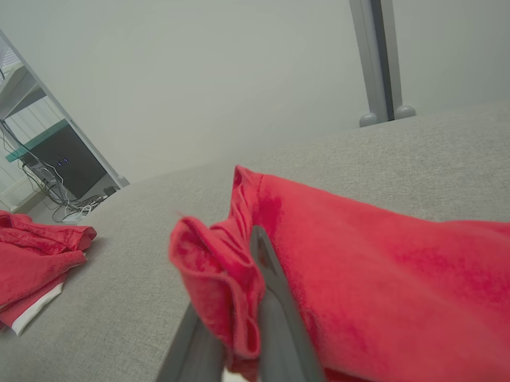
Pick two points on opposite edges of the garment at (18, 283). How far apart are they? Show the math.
Physical span ≈ 12.9 cm
Opposite edges: (10, 327), (31, 220)
Span in the image = √((31 − 10)² + (327 − 220)²) = 109 px
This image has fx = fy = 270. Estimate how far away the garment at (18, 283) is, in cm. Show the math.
Depth = focal length × physical span / span in the image = 270 × 12.9 / 109 = 32.0 cm
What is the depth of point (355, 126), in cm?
64.2
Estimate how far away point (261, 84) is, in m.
0.66
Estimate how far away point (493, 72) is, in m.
0.47
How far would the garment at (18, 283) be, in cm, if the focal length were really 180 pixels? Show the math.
Depth = focal length × physical span / span in the image = 180 × 12.9 / 109 = 21.3 cm
